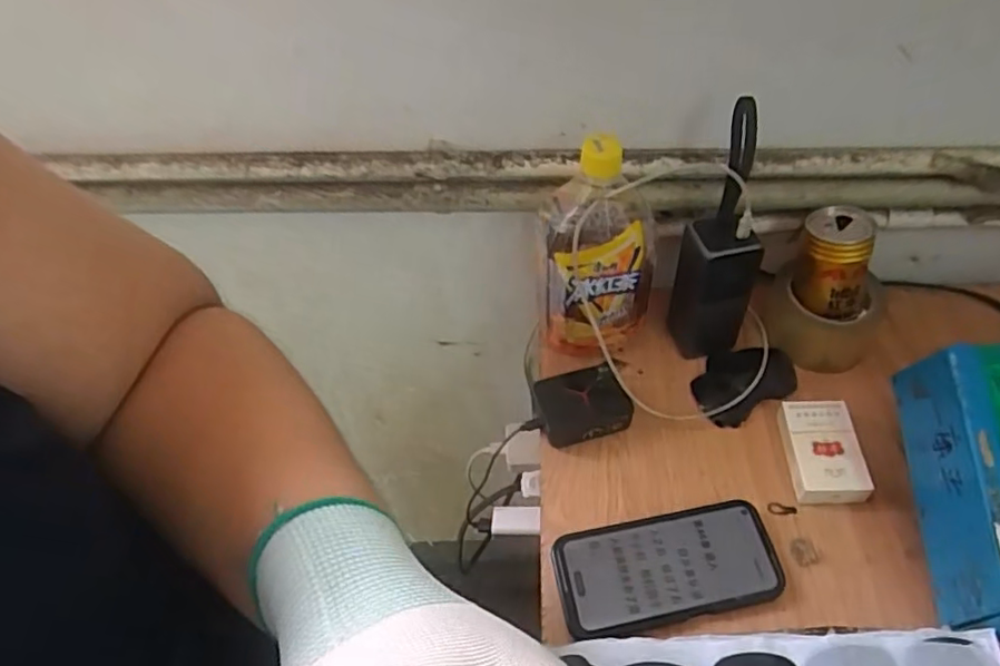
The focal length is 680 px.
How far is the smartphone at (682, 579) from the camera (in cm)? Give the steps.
Edges: (558, 595), (774, 550)
Real span parallel to the image plane ≈ 16.5 cm
Span in the image = √((774 − 558)² + (595 − 550)²) = 221 px
Depth = focal length × real span / span in the image = 680 × 16.5 / 221 = 50.8 cm
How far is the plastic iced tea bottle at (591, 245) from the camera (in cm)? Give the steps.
Edges: (591, 134), (591, 352)
Real span parallel to the image plane ≈ 18.2 cm
Span in the image = 352 − 134 = 218 px
Depth = focal length × real span / span in the image = 680 × 18.2 / 218 = 56.8 cm
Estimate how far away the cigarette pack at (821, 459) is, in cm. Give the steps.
Edges: (827, 400), (827, 504)
Real span parallel to the image plane ≈ 8.7 cm
Span in the image = 504 − 400 = 104 px
Depth = focal length × real span / span in the image = 680 × 8.7 / 104 = 56.9 cm
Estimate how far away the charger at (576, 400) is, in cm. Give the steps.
Edges: (537, 418), (626, 392)
Real span parallel to the image plane ≈ 7.9 cm
Span in the image = √((626 − 537)² + (418 − 392)²) = 93 px
Depth = focal length × real span / span in the image = 680 × 7.9 / 93 = 57.8 cm
